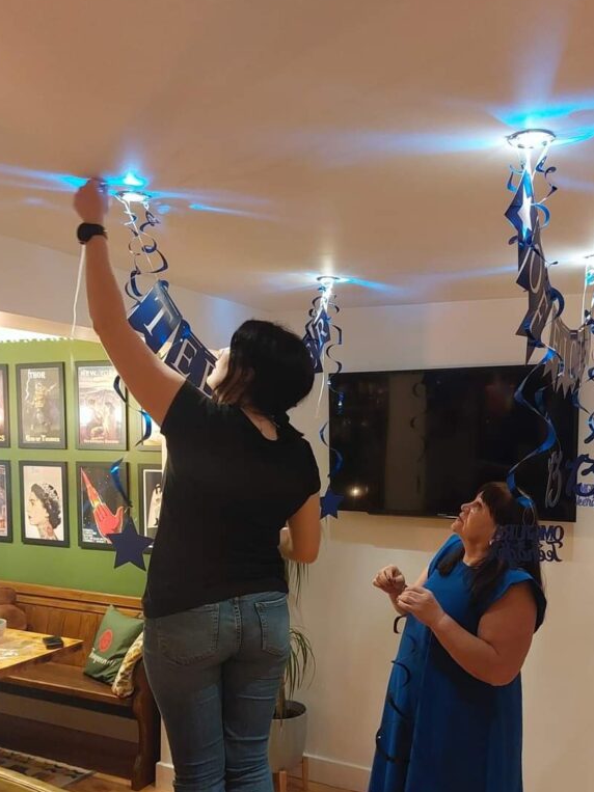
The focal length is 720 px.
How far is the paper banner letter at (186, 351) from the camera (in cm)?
184.5
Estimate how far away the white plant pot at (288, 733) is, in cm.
336.9
